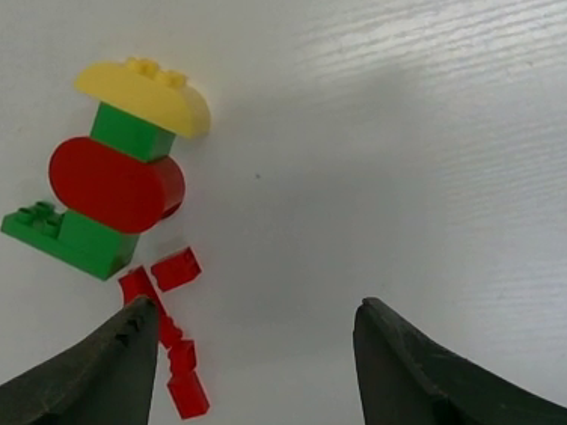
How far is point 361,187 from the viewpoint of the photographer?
29.9 cm

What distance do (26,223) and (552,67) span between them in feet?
0.877

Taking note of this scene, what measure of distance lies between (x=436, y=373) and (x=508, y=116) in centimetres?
21.6

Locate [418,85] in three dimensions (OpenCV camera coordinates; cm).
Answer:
(6.4, -6.0, 28.4)

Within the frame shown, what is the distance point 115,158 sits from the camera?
0.283 m

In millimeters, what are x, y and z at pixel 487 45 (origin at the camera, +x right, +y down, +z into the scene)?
(94, -77, 276)

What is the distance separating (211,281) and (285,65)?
121 mm

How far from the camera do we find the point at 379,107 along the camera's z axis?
28.9 cm

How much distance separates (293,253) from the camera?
0.312 m

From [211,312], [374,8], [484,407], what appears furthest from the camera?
[211,312]

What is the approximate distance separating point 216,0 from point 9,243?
0.596 ft

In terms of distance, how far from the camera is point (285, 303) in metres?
0.318

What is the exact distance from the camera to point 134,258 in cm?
32.7

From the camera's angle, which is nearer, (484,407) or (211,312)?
(484,407)

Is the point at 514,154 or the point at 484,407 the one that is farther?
the point at 514,154

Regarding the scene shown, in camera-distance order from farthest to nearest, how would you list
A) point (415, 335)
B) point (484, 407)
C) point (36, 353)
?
point (36, 353) > point (415, 335) > point (484, 407)

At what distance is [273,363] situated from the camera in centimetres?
32.7

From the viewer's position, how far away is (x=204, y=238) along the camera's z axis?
318 millimetres

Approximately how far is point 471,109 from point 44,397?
9.70 inches

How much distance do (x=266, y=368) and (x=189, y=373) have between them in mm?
43

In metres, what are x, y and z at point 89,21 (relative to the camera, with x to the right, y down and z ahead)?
(-0.100, -0.098, 0.302)

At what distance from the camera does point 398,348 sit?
106 millimetres
